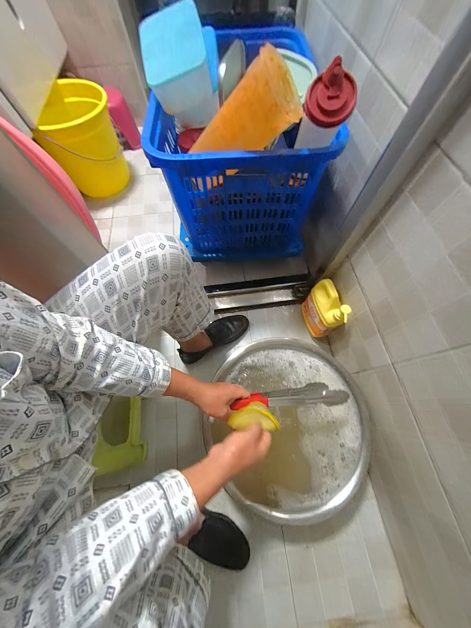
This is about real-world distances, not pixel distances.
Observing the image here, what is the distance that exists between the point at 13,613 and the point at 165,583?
259 millimetres

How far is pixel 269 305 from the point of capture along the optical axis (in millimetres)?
857

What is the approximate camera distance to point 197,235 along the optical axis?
2.274 feet

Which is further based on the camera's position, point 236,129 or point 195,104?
point 195,104

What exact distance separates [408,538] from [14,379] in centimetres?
86.8

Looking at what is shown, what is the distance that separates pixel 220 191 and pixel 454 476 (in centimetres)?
77.4

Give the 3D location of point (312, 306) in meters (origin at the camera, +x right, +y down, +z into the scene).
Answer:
(0.263, -0.024, 0.721)

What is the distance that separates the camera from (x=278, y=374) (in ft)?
2.138

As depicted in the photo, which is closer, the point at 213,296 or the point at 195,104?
the point at 195,104

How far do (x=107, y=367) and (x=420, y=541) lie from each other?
781 millimetres

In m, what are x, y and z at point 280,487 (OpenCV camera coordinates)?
(0.116, 0.446, 0.542)

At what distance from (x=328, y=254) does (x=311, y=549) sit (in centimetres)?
86.7

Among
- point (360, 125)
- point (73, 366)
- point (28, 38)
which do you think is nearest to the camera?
point (73, 366)

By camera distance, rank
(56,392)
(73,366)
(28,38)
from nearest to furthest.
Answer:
(73,366) < (56,392) < (28,38)

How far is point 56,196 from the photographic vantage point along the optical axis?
361 millimetres

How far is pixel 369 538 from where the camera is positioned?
0.597 m

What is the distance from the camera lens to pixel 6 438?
217 mm

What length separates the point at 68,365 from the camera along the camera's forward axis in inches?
11.86

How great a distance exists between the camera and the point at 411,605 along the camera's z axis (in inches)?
20.40

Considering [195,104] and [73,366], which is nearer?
[73,366]

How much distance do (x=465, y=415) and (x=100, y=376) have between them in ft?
1.977

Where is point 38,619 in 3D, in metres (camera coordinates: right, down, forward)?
(-0.191, 0.297, 0.205)

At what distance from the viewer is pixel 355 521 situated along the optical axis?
0.613m
